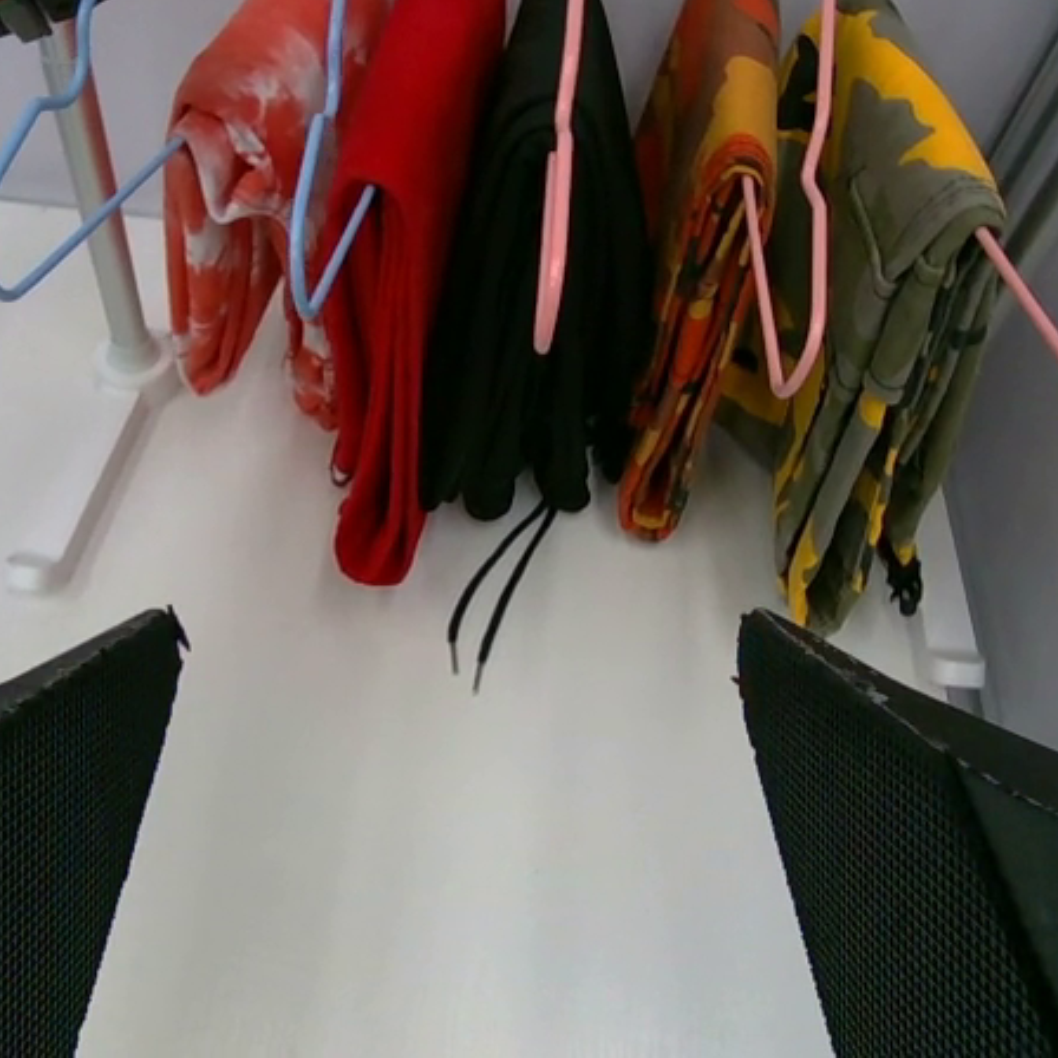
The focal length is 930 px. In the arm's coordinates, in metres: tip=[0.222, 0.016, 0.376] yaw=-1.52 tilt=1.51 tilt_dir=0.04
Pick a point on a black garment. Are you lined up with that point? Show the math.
Black garment: at (508, 409)
Spot straight below the gripper: (436, 993)
Gap right in the image ≈ 0.032 m
Gap up in the image ≈ 0.254 m
Image right, in the arm's axes = (cos(yaw), sin(yaw)) = (cos(-1.52), sin(-1.52)) = (0.051, -0.999)
Image up, in the arm's axes = (-sin(yaw), cos(yaw)) = (0.999, 0.051)
Move = gap right * image right + gap up * image up = 0.032 * (0.051, -0.999) + 0.254 * (0.999, 0.051) = (0.255, -0.019) m
Goal = tip + move = (0.222, 0.016) + (0.255, -0.019) = (0.477, -0.003) m
Distance to move = sqrt(0.255^2 + (-0.019)^2) = 0.256 m
Lined up (within 0.02 m)? 0.256 >= 0.02, so no
